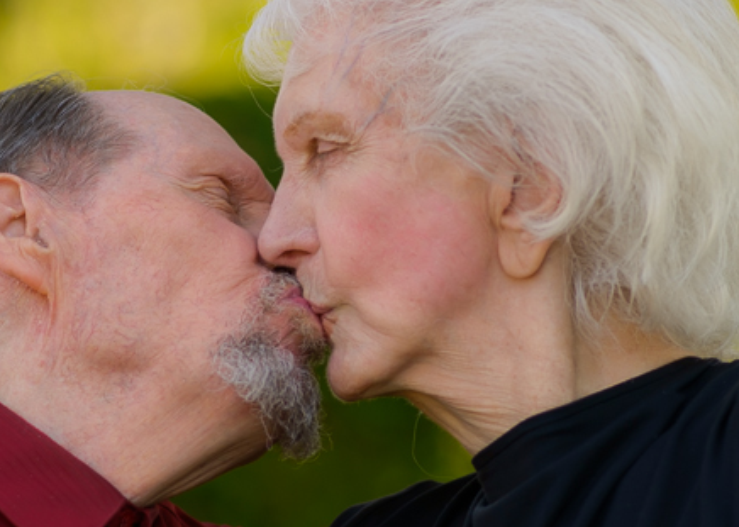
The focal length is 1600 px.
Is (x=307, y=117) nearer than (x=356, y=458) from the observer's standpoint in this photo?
Yes

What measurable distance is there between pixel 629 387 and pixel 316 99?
0.51m

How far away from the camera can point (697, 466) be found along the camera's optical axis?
68.5 inches

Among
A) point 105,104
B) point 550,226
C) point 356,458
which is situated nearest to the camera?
point 550,226

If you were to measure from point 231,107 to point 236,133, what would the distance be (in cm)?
15

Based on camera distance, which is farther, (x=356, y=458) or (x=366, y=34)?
(x=356, y=458)

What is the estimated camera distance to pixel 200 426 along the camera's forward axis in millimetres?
2053

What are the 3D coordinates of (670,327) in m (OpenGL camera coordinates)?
(0.35, -0.08, -1.91)

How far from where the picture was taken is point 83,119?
2.19 m

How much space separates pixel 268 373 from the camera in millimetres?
2028

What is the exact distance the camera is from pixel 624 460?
1.83m

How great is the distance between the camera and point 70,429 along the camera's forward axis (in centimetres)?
202

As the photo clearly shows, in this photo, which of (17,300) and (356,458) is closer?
(17,300)

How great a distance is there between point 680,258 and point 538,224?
0.55ft

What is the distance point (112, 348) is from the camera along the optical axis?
2.02 m

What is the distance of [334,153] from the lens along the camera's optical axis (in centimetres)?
198

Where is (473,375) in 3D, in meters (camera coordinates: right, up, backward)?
(0.13, -0.14, -1.94)

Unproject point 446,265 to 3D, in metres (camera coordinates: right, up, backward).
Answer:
(0.09, 0.00, -1.90)

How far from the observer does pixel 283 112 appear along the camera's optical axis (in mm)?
2011

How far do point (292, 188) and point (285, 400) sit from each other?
0.27 metres

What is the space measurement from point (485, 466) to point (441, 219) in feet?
1.00

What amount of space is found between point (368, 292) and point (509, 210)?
19cm

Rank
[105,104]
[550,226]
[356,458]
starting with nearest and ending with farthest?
[550,226], [105,104], [356,458]
